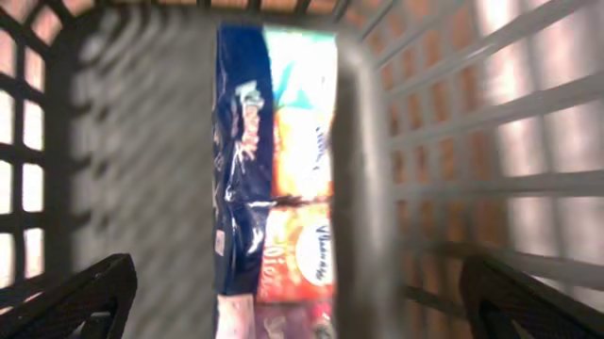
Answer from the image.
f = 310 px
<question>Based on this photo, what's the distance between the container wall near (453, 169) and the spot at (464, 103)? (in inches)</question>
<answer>1.7 in</answer>
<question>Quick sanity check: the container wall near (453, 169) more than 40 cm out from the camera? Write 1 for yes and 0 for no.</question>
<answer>0</answer>
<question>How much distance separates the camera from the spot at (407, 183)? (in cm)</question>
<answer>23.3 cm</answer>
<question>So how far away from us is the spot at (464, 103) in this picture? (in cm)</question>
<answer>19.6 cm</answer>
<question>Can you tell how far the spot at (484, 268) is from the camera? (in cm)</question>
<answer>8.1 cm</answer>
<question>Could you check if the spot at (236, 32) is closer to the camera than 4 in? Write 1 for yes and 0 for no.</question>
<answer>0</answer>
